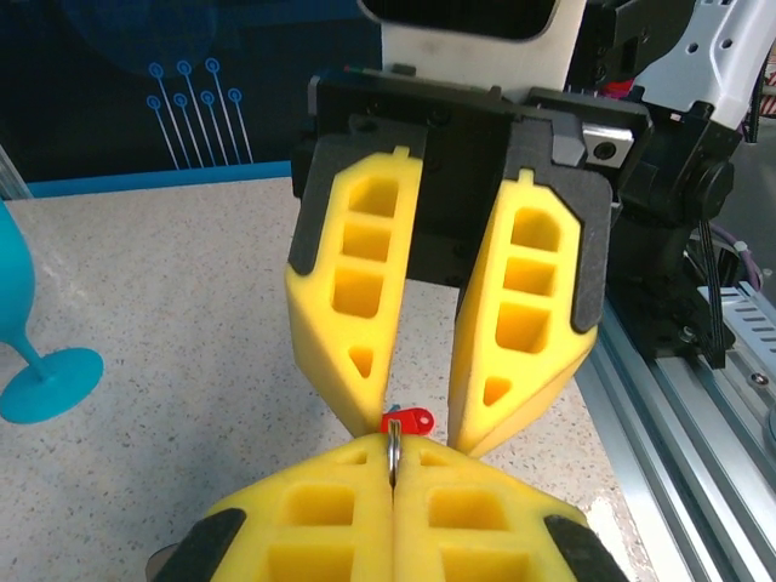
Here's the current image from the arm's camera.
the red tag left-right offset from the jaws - 1.5 centimeters right
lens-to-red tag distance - 32.3 centimeters
